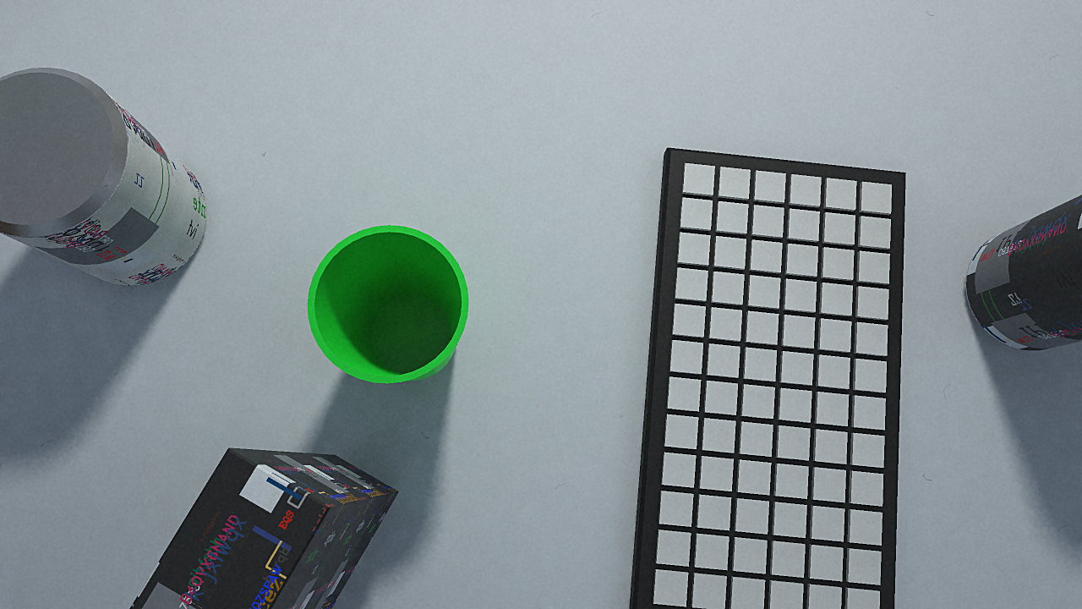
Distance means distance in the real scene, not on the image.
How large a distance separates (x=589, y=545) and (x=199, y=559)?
22.8 centimetres

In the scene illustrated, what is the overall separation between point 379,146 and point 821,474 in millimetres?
288

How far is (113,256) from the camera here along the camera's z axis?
16.53 inches

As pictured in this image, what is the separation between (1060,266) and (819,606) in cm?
19.4

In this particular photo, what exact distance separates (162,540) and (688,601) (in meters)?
0.263

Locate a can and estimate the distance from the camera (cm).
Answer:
(92, 181), 37.3 cm

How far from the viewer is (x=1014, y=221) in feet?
1.641

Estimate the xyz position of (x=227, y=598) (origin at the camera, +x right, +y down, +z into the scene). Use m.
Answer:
(-0.096, 0.090, 0.279)

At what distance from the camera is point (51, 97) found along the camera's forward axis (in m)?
0.379

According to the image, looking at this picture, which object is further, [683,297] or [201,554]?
[683,297]

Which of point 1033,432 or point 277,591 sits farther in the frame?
point 1033,432

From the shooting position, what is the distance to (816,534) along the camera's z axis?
0.450 metres

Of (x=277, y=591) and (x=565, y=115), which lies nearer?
(x=277, y=591)

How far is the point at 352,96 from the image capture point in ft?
1.638

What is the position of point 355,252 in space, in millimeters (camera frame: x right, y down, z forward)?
(-81, -23, 397)

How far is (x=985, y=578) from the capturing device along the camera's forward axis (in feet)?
1.528

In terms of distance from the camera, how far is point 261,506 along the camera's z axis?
284 mm

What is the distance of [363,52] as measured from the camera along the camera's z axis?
1.654 ft
